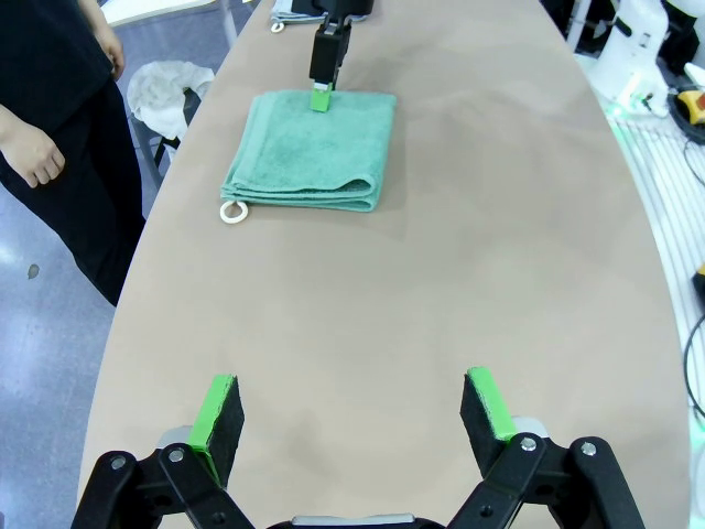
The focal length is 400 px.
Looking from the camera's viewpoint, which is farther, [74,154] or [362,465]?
[74,154]

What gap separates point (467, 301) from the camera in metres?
0.36

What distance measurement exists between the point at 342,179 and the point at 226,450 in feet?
1.11

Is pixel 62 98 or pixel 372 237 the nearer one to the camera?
pixel 372 237

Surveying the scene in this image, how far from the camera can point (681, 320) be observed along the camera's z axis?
1.557 ft

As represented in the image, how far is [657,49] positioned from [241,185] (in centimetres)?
82.7

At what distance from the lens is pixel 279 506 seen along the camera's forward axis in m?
0.28

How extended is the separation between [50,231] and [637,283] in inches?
84.44

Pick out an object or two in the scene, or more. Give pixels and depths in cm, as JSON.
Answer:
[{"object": "green towel", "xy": [314, 149], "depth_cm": 45.3}]

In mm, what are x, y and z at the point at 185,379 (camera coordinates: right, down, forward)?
(-150, 97, 334)

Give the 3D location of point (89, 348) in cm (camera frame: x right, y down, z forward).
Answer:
(-99.6, 29.1, 128.3)

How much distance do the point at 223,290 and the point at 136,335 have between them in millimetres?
102

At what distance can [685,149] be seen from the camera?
2.130 feet

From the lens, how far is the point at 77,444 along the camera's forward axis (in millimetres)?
1114

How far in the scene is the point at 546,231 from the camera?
1.282 feet

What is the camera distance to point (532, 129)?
0.46 metres

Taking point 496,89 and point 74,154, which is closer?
point 496,89

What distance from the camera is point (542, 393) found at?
1.032 feet
